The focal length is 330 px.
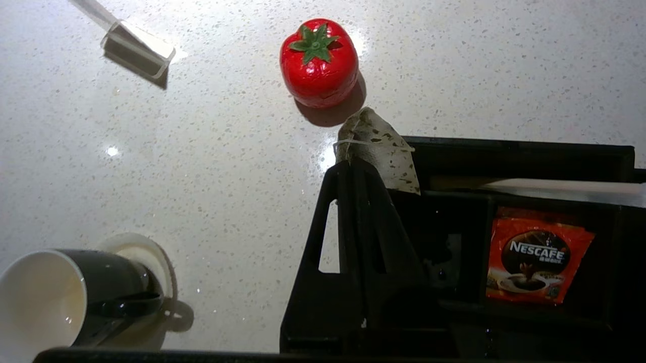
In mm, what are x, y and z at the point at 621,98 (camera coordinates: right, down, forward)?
(274, -78, 299)

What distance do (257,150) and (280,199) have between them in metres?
0.057

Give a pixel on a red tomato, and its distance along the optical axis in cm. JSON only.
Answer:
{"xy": [319, 62], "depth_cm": 27.7}

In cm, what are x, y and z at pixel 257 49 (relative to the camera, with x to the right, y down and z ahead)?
(-7.4, -14.7, 35.8)

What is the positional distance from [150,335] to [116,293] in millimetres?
83

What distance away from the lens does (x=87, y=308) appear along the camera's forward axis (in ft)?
0.809

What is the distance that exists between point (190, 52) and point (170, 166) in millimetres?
134

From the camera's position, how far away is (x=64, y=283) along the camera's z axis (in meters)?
0.287

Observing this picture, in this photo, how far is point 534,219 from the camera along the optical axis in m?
0.237

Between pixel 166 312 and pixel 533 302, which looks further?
pixel 166 312

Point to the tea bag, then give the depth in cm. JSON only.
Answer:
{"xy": [381, 152], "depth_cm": 14.4}

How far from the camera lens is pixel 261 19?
365mm

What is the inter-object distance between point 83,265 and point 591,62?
48.3 cm

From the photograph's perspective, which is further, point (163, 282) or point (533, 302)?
point (163, 282)

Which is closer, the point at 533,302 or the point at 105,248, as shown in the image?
the point at 533,302

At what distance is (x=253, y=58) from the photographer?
0.356m

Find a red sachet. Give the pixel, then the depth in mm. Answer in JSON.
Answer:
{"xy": [538, 261], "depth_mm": 245}

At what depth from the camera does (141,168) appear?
35.4cm

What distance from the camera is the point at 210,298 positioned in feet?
1.077

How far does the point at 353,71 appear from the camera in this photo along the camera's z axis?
0.961 feet
